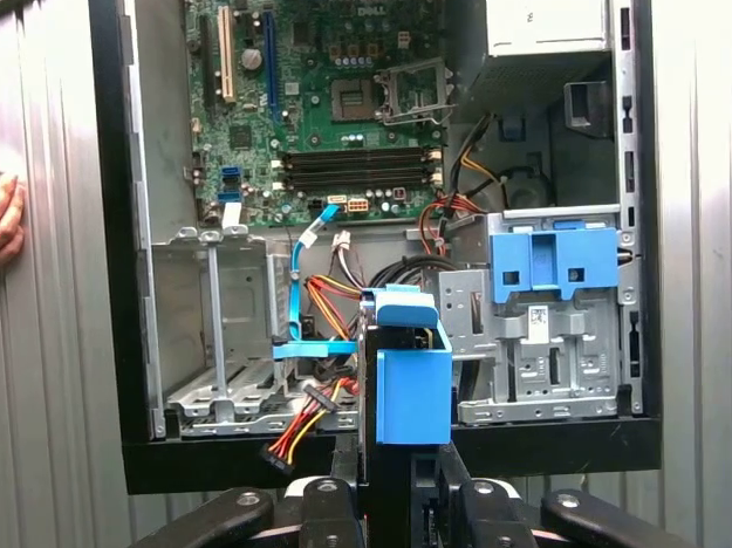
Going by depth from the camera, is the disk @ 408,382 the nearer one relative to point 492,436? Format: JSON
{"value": true}

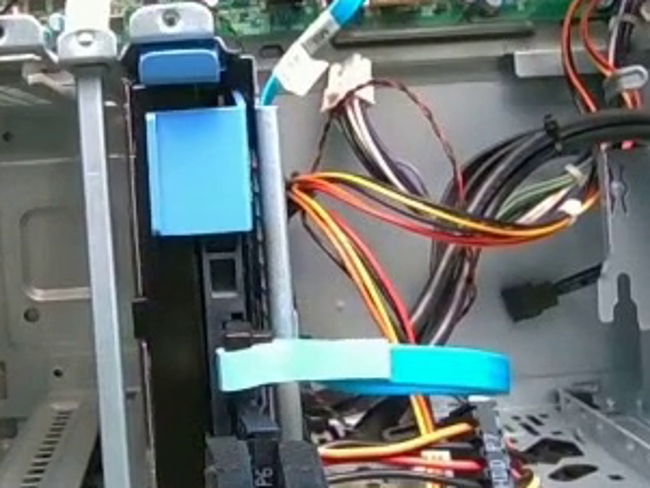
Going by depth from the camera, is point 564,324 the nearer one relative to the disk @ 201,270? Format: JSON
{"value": false}

